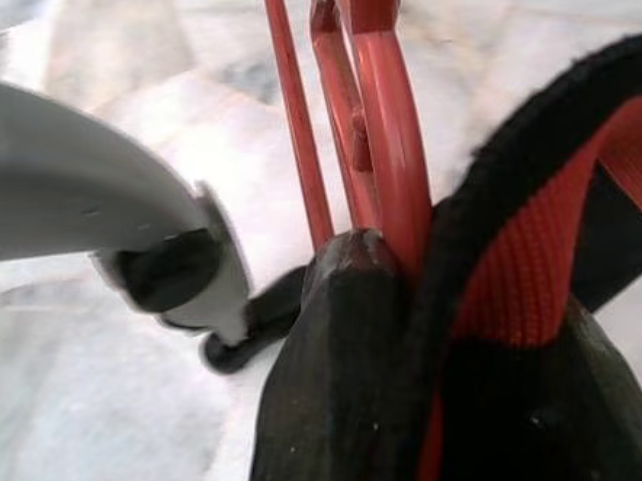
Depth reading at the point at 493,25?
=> 88.6 centimeters
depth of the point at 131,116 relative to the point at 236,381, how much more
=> 17.9 centimeters
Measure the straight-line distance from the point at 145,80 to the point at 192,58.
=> 8.5 centimeters
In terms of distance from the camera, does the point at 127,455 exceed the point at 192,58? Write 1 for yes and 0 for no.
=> 0
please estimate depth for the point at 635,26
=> 84.8 centimeters
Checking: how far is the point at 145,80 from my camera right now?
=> 99.3 centimeters
